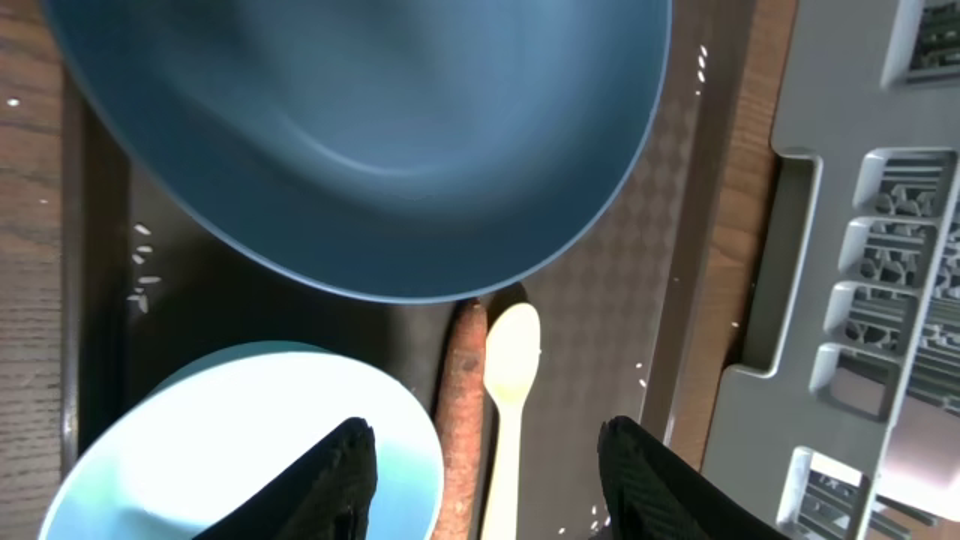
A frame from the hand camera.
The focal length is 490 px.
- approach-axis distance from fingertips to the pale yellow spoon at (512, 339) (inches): 4.9
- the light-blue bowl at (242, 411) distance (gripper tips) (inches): 5.2
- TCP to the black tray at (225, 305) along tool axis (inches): 3.3
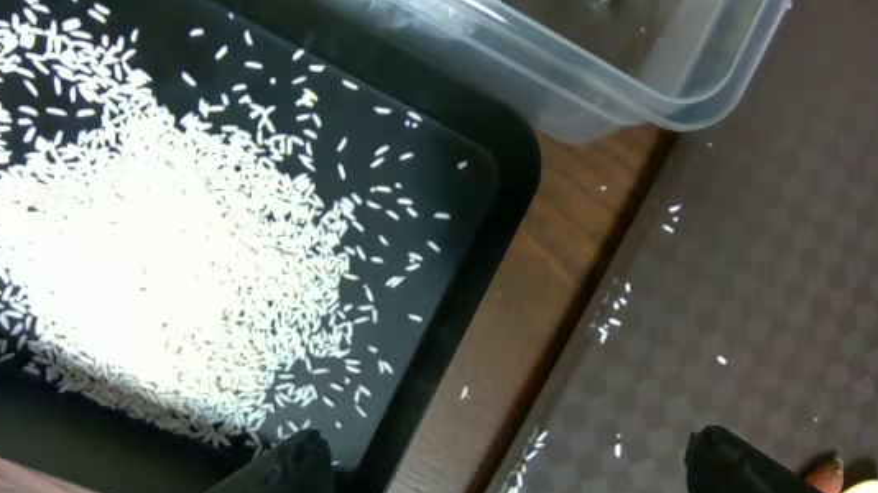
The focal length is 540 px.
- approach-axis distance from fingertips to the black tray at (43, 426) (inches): 3.1
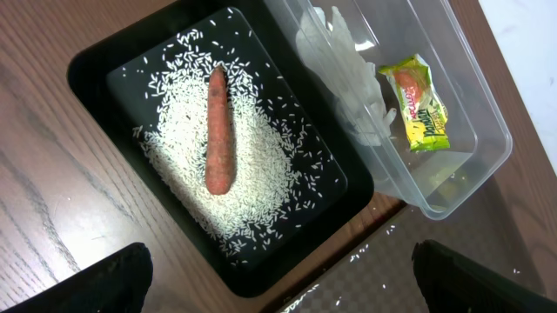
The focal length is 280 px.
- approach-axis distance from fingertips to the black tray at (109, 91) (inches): 7.8
